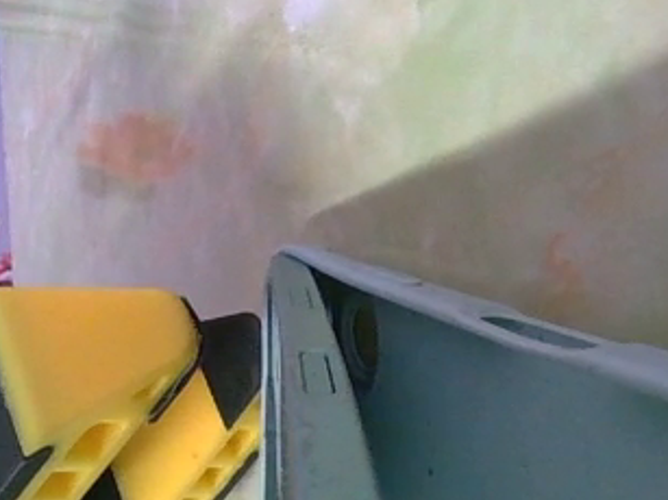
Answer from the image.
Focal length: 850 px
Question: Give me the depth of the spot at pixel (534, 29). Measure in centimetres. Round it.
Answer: 13 centimetres

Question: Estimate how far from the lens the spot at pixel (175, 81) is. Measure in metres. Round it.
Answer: 0.29 metres

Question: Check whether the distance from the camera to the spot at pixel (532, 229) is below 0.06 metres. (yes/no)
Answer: no

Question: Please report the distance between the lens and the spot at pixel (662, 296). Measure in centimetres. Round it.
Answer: 11 centimetres

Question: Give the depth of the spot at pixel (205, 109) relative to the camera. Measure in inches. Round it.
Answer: 10 inches

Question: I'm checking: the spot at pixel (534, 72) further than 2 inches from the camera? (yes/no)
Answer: yes

